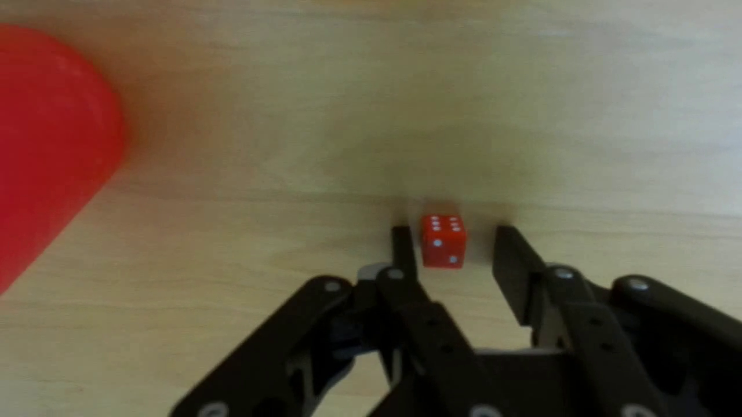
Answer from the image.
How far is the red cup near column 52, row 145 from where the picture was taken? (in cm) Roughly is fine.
11

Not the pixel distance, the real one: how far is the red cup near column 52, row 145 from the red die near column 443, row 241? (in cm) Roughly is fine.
12

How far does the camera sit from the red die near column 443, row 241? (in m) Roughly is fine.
0.16

